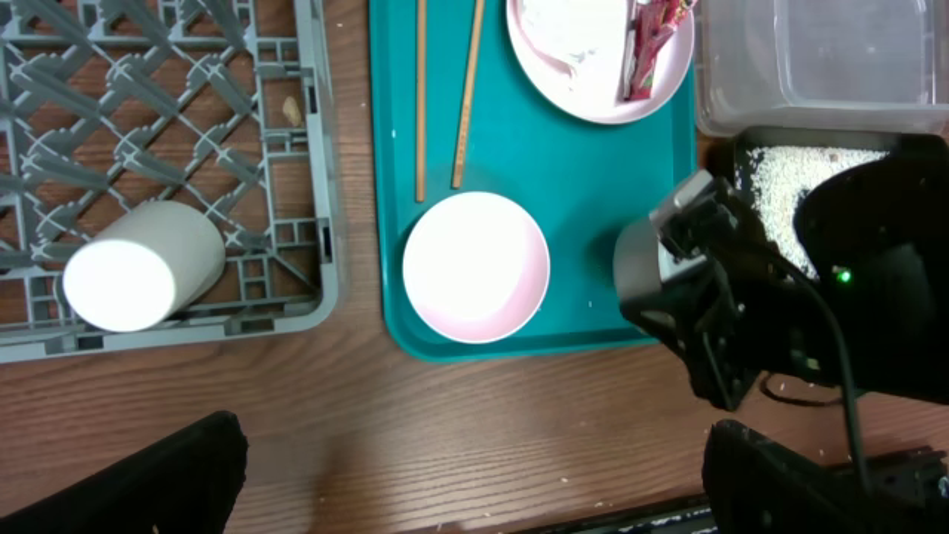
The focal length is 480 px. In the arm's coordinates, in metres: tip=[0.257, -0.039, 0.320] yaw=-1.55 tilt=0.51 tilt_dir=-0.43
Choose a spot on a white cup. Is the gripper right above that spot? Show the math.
White cup: pixel (150, 264)
Going straight down, the gripper lands at: (384, 306)
Gap right in the picture ≈ -0.137 m
Gap up in the picture ≈ 0.033 m
Picture right, in the arm's axes = (cos(yaw), sin(yaw)) = (cos(-1.55), sin(-1.55)) = (0.021, -1.000)
Picture up, in the arm's axes = (-sin(yaw), cos(yaw)) = (1.000, 0.021)
Move = gap right * picture right + gap up * picture up = -0.137 * (0.021, -1.000) + 0.033 * (1.000, 0.021) = (0.030, 0.138) m
Goal = tip + move = (0.257, -0.039) + (0.030, 0.138) = (0.287, 0.099) m
Distance to move = sqrt(0.030^2 + 0.138^2) = 0.141 m
Lined up (within 0.02 m)? 0.141 >= 0.02, so no
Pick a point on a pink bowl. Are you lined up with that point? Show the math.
Pink bowl: pixel (476, 261)
Going straight down, the gripper lands at: (384, 306)
Gap right in the picture ≈ 0.076 m
Gap up in the picture ≈ 0.037 m
Picture right, in the arm's axes = (cos(yaw), sin(yaw)) = (cos(-1.55), sin(-1.55)) = (0.021, -1.000)
Picture up, in the arm's axes = (-sin(yaw), cos(yaw)) = (1.000, 0.021)
Move = gap right * picture right + gap up * picture up = 0.076 * (0.021, -1.000) + 0.037 * (1.000, 0.021) = (0.039, -0.075) m
Goal = tip + move = (0.257, -0.039) + (0.039, -0.075) = (0.296, -0.114) m
Distance to move = sqrt(0.039^2 + (-0.075)^2) = 0.085 m
Lined up (within 0.02 m)? 0.085 >= 0.02, so no
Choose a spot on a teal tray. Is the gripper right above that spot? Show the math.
Teal tray: pixel (587, 172)
Going straight down, the gripper lands at: (384, 306)
Gap right in the picture ≈ 0.186 m
Gap up in the picture ≈ 0.123 m
Picture right, in the arm's axes = (cos(yaw), sin(yaw)) = (cos(-1.55), sin(-1.55)) = (0.021, -1.000)
Picture up, in the arm's axes = (-sin(yaw), cos(yaw)) = (1.000, 0.021)
Move = gap right * picture right + gap up * picture up = 0.186 * (0.021, -1.000) + 0.123 * (1.000, 0.021) = (0.127, -0.183) m
Goal = tip + move = (0.257, -0.039) + (0.127, -0.183) = (0.384, -0.222) m
Distance to move = sqrt(0.127^2 + (-0.183)^2) = 0.223 m
Lined up (within 0.02 m)? 0.223 >= 0.02, so no
